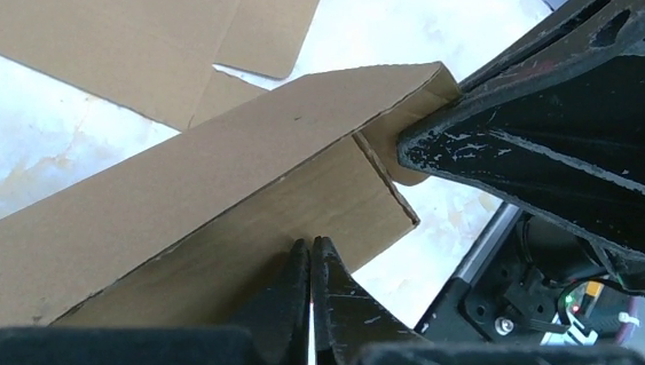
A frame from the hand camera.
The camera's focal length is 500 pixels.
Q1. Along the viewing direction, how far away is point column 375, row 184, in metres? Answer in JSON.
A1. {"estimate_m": 0.170}

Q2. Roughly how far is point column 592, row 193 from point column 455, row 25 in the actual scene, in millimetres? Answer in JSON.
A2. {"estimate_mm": 371}

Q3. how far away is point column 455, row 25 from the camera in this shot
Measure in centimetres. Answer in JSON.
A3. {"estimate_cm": 47.7}

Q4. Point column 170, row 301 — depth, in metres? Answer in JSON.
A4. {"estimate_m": 0.136}

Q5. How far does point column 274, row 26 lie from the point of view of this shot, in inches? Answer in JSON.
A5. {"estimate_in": 15.4}

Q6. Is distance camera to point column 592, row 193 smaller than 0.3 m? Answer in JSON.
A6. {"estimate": true}

